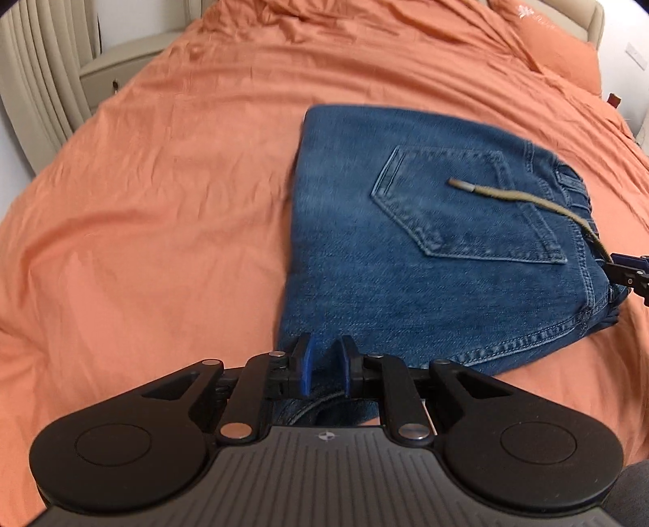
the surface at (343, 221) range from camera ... 18 cm
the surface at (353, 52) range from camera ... 40 cm
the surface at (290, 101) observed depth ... 29 cm
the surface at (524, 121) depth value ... 37 cm
